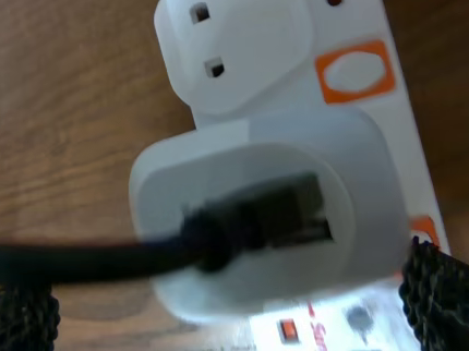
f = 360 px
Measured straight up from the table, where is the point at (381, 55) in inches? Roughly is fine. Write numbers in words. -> one inch
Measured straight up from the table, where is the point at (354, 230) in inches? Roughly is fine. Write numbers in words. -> two inches
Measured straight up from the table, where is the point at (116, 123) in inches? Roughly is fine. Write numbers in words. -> zero inches
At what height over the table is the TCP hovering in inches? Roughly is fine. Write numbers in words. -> two inches
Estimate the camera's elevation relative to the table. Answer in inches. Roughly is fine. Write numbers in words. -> five inches
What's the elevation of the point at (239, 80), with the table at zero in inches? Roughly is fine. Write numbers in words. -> one inch
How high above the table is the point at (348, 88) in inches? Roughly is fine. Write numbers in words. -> one inch
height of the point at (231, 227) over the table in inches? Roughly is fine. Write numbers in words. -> four inches
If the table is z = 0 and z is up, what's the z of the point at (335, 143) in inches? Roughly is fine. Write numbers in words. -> two inches
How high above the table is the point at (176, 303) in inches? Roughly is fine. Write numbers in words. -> two inches
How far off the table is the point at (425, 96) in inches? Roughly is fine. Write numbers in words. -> zero inches
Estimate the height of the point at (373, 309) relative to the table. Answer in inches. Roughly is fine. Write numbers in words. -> one inch
